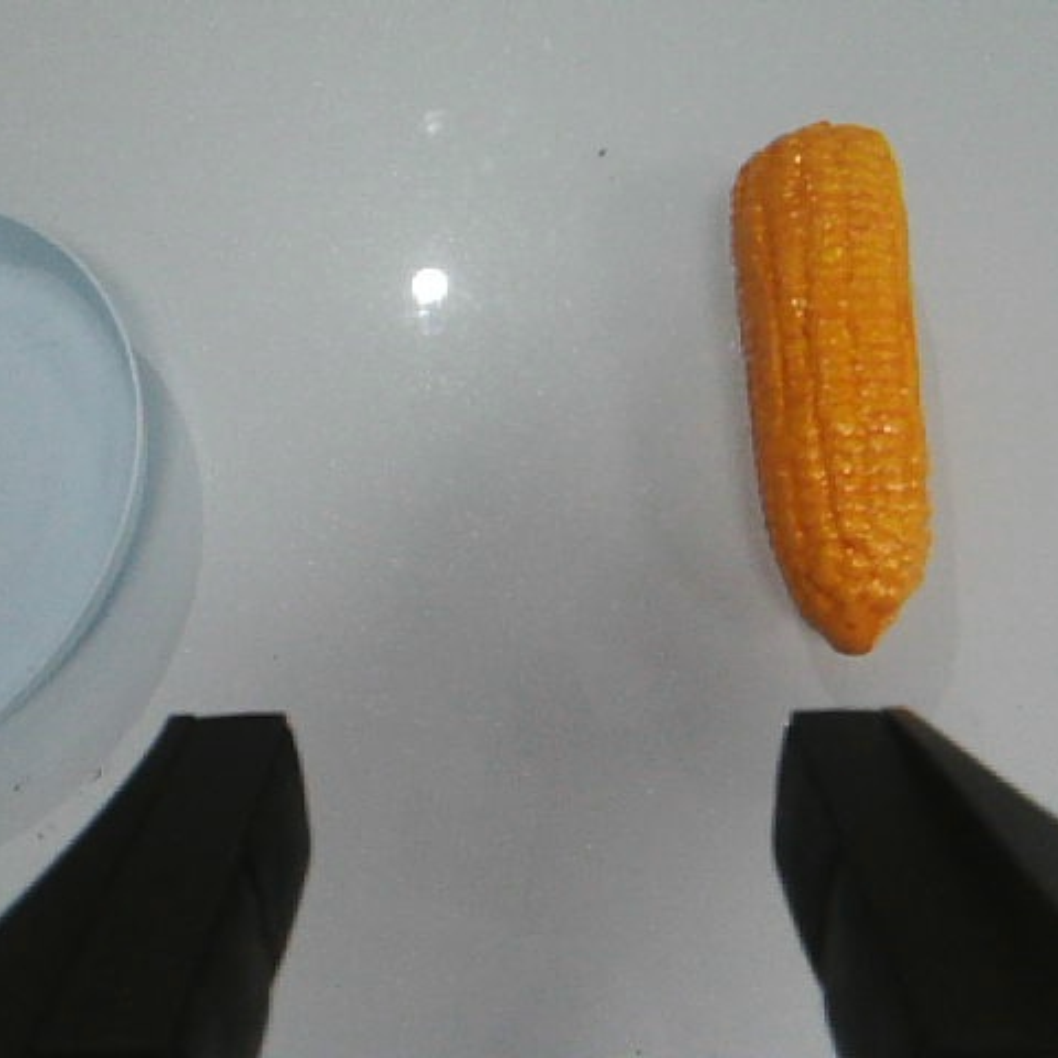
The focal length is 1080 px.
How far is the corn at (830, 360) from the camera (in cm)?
27.2
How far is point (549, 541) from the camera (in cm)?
29.7
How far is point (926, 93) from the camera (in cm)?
32.3
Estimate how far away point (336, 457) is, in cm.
31.4
